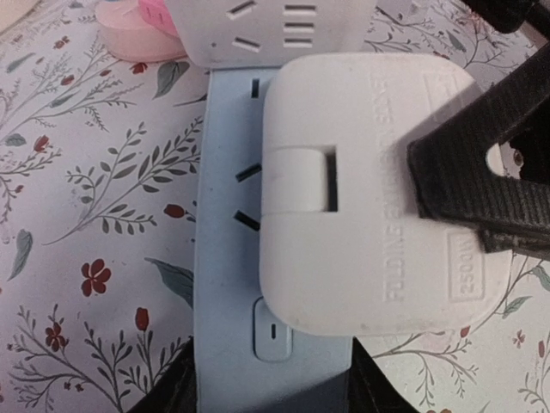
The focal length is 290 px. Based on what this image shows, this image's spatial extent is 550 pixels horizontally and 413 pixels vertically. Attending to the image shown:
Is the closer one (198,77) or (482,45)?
(198,77)

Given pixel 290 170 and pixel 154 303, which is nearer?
pixel 290 170

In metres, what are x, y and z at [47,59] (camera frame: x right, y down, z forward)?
(-0.177, -0.113, 0.166)

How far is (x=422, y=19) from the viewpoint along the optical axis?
21.9cm

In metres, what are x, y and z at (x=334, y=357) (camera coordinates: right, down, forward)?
(0.017, 0.042, 0.072)

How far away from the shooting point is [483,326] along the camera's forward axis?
0.113 meters

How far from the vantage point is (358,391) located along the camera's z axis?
0.224 feet

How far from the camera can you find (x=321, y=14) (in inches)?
2.55

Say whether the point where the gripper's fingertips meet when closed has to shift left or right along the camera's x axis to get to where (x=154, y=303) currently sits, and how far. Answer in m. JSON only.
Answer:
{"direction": "left", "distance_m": 0.049}

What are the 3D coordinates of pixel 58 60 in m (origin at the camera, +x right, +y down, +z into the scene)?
(-0.164, -0.108, 0.165)

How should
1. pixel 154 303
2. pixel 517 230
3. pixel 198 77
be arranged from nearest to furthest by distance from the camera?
pixel 517 230
pixel 154 303
pixel 198 77

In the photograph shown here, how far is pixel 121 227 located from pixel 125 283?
0.084 feet

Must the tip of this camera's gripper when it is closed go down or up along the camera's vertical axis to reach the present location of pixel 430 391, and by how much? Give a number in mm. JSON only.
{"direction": "down", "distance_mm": 33}

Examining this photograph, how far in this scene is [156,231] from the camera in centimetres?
12.2

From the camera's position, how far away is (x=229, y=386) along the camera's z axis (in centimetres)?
6.9

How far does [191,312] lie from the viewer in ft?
0.360

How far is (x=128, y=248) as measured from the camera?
11.8cm

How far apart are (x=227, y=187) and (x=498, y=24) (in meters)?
0.132

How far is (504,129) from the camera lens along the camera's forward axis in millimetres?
45

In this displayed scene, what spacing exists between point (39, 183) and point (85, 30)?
145 millimetres

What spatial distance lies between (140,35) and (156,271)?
0.134 m

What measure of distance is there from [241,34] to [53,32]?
23.9 centimetres

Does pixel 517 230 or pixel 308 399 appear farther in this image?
pixel 308 399

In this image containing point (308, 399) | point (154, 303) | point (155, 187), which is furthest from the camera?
point (155, 187)

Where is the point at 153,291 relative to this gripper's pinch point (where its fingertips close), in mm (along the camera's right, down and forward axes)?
(-50, -15, 18)

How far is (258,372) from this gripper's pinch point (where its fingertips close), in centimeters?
2.4

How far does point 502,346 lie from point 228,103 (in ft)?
0.567
